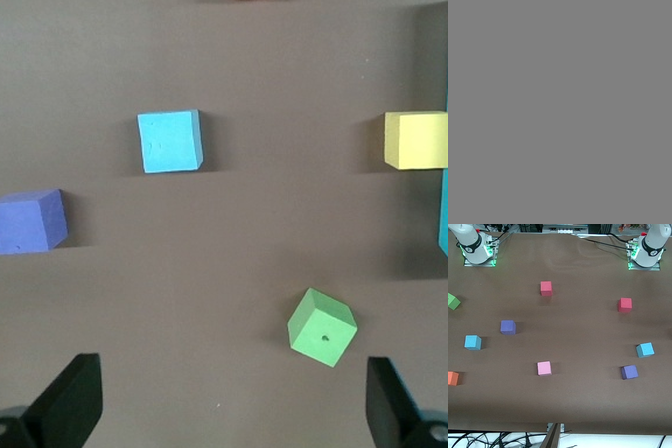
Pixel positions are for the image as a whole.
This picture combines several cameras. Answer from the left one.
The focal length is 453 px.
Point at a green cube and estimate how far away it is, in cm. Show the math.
Position in the image: (322, 327)
Edges: (293, 313), (350, 342)
Apparent size = √((350 - 293)² + (342 - 313)²) = 64 px
Actual size ≈ 8.2 cm
Depth = focal length × actual size / apparent size = 453 × 8.2 / 64 = 58.0 cm
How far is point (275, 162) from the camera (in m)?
0.551
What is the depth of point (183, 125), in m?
0.482
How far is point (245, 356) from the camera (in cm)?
61.4
